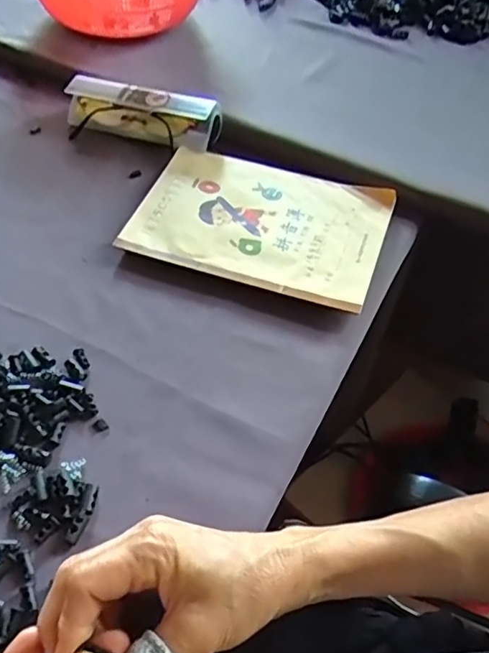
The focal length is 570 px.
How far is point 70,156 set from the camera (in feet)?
1.899

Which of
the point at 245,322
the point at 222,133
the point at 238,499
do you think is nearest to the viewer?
the point at 238,499

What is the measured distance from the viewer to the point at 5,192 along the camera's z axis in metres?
0.538

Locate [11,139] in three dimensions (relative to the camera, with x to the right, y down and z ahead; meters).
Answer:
(-0.236, -0.188, 0.597)

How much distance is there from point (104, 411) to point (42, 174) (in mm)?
277

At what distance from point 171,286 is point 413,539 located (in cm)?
26.7

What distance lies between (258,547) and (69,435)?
16.1 centimetres

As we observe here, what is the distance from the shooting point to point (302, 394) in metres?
0.412

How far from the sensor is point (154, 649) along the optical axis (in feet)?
0.823

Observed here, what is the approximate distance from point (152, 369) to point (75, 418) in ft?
0.211

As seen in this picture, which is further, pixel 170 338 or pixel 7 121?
pixel 7 121

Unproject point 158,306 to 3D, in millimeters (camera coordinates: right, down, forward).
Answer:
(-68, -15, 455)

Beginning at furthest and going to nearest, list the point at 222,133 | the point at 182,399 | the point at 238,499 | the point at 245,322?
the point at 222,133
the point at 245,322
the point at 182,399
the point at 238,499

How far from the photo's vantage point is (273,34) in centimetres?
72.1

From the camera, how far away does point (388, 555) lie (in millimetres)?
294

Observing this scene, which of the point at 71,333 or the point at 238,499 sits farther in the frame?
the point at 71,333

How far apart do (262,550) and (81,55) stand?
0.626 m

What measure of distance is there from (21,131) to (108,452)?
0.394 m

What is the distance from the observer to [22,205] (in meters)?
0.526

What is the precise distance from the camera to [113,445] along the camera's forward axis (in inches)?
14.83

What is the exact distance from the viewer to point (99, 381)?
0.405 m

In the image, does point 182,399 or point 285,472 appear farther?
point 182,399

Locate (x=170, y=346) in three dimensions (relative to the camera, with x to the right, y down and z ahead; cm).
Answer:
(-5.5, 1.6, 42.9)
